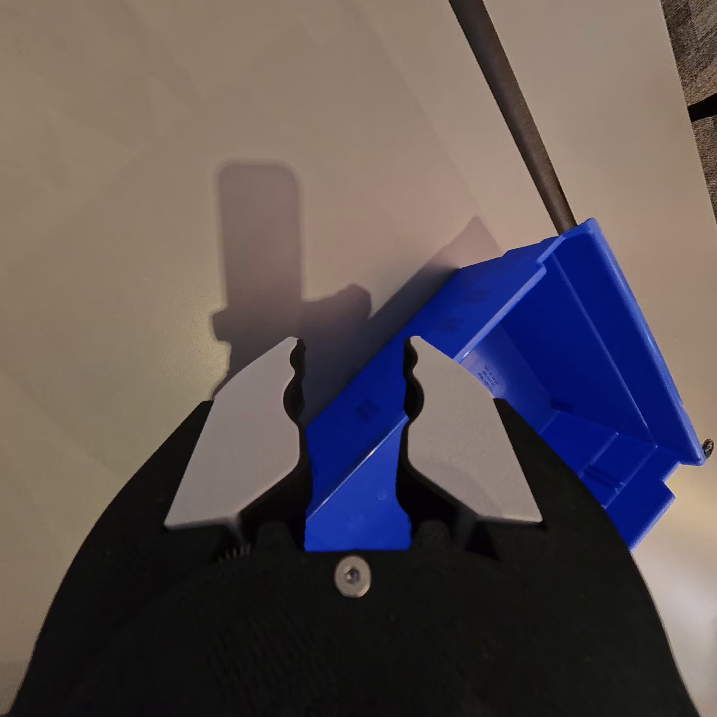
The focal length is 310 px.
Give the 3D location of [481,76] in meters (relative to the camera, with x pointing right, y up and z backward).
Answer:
(0.088, 0.203, -0.224)

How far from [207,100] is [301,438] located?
207 millimetres

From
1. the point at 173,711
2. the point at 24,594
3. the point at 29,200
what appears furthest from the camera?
the point at 24,594

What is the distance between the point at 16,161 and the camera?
159mm

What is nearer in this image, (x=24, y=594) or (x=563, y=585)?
(x=563, y=585)

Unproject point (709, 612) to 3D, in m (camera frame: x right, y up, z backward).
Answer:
(0.640, -0.462, -0.569)

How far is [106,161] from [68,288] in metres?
0.073

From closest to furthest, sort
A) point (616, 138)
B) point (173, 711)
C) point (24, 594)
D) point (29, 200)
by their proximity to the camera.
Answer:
1. point (173, 711)
2. point (29, 200)
3. point (24, 594)
4. point (616, 138)

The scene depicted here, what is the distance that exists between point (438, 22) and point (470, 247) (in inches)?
5.73

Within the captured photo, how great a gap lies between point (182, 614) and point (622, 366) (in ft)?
0.861

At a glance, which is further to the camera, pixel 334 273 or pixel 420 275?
pixel 420 275

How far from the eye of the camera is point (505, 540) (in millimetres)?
59

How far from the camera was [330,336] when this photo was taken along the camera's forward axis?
0.229 metres

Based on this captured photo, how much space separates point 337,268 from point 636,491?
0.277 m

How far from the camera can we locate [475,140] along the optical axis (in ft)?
0.763

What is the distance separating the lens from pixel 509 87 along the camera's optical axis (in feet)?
0.762

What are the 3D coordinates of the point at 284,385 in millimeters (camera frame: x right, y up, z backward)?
(-24, -9, -99)

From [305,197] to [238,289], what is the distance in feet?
0.244

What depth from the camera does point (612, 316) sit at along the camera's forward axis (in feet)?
0.610

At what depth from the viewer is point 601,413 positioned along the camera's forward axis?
0.265m

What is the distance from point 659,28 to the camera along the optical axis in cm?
26.2

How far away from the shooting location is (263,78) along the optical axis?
18.5cm

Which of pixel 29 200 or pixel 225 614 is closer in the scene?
pixel 225 614
